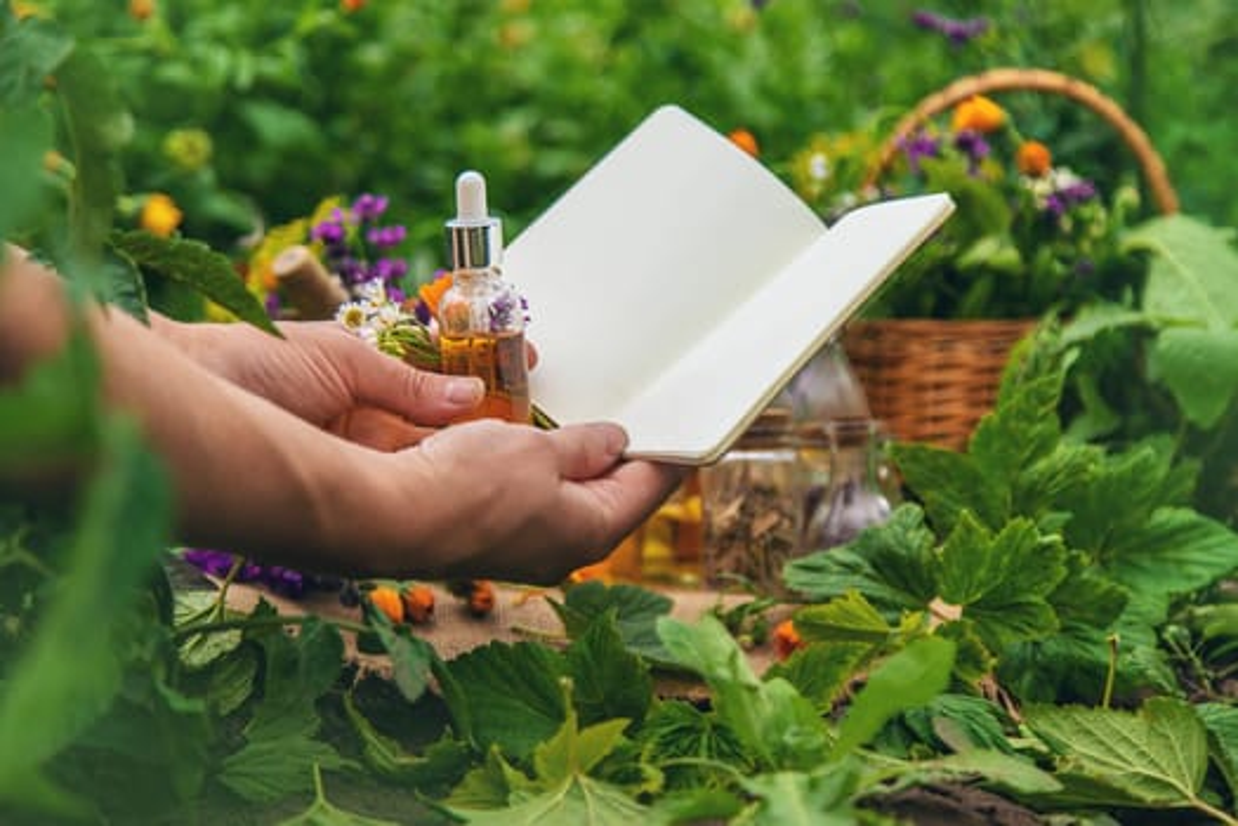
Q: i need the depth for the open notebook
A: 1.25 m, roughly.
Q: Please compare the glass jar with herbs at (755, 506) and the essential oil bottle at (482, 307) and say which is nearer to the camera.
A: The essential oil bottle, by the look of it.
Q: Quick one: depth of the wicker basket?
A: The camera is 1.57 m from the wicker basket.
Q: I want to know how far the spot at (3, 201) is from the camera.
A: Roughly 0.80 m from the viewpoint.
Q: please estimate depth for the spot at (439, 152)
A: The depth is 2.17 m.
